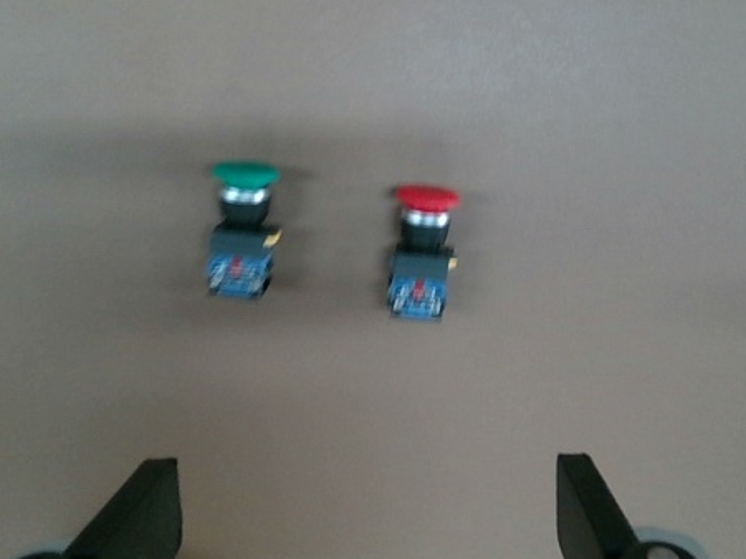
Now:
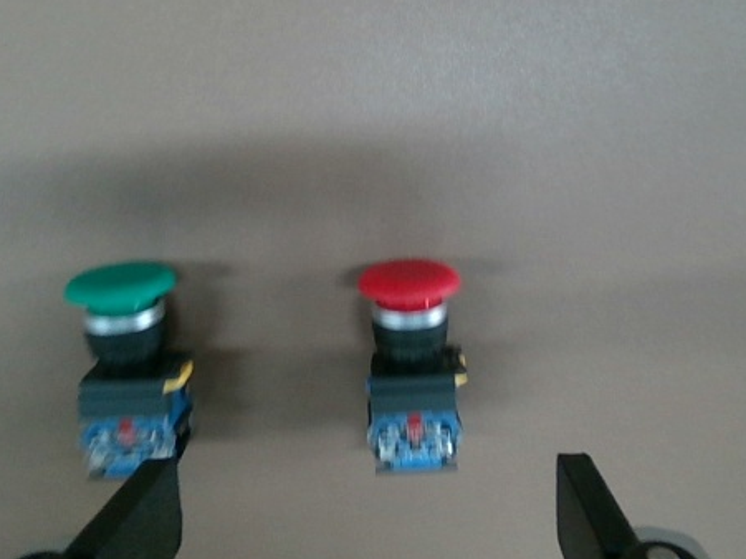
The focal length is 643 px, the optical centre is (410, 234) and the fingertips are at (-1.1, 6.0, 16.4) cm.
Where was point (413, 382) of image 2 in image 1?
[422, 259]
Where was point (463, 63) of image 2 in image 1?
[482, 64]
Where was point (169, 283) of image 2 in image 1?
[277, 176]
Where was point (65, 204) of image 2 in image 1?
[214, 117]
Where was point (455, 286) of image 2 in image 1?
[457, 205]
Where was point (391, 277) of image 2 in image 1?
[416, 191]
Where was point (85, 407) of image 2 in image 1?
[213, 246]
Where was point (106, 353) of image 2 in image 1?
[232, 214]
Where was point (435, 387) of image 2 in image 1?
[435, 265]
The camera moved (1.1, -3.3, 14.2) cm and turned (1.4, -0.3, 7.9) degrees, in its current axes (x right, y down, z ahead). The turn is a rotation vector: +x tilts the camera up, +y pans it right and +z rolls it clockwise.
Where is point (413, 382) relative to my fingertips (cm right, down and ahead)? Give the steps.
In image 1: (422, 259)
Lens distortion: small
Without the rotation = (422, 259) rotated by (-1.4, 0.3, -7.9) degrees = (430, 273)
Disparity in y = 273 - 382 = -109 px
Pixels from centre = 273 - 234 = 39 px
Depth = (focal length · move down - pixels from centre · move ahead) / disparity = (643 · (-3.3) - 39 · 14.2) / (-109) = (-2121.9 - 553.8) / (-109) = -2675.7 / (-109) = 24.5 cm
Right of the camera = (x - centre x) · depth / focal length = (413 - 410) · 24.5 / 643 = 0.1 cm
Down from the camera = (y - centre y) · depth / focal length = (382 - 234) · 24.5 / 643 = 5.6 cm
From the fingertips = (right, down, depth) - fingertips = (0.1, 5.6, 24.5) - (-1.1, 6.0, 16.4) = (1.2, -0.4, 8.1) cm
Between the fingers? no
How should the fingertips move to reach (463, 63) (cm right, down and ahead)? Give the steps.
In image 1: (482, 64)
Lens distortion: small
Without the rotation = (482, 64) rotated by (-1.4, 0.3, -7.9) degrees = (462, 72)
Disparity in y = 72 - 63 = 9 px, too small to triangulate
Depth by eye ≈ 24.8 cm
Right of the camera = (x - centre x) · depth / focal length = (463 - 410) · 24.8 / 643 = 2.0 cm
Down from the camera = (y - centre y) · depth / focal length = (63 - 234) · 24.8 / 643 = -6.6 cm
From the fingertips = (right, down, depth) - fingertips = (2.0, -6.6, 24.8) - (-1.1, 6.0, 16.4) = (3.1, -12.6, 8.4) cm
Between the fingers? no
